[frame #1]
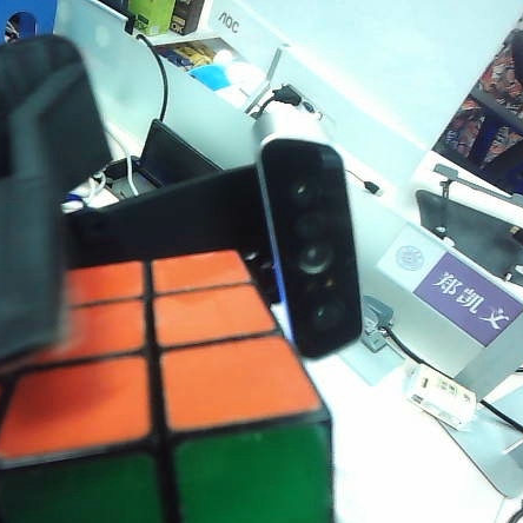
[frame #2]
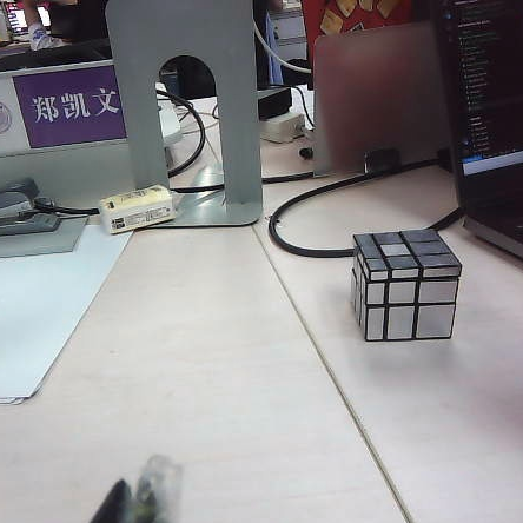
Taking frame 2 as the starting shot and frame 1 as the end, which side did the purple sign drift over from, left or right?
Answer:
left
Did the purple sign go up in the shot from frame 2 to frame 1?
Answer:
no
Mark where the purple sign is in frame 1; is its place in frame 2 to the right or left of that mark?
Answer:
left
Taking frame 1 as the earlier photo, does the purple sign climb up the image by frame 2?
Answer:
yes
